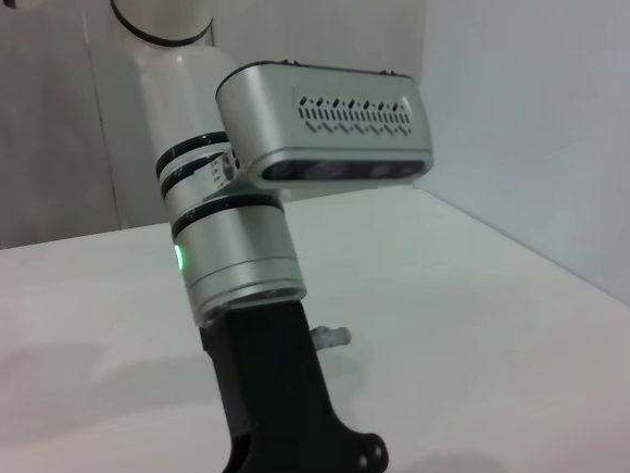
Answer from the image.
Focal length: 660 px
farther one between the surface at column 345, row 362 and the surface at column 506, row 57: The surface at column 506, row 57
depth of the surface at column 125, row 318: 574 millimetres
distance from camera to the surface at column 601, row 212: 606 millimetres
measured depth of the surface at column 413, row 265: 672 millimetres
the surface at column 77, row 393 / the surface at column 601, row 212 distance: 472 millimetres
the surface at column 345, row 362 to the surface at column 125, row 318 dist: 199 millimetres
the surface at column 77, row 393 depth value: 482 millimetres
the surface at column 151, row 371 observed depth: 506 millimetres
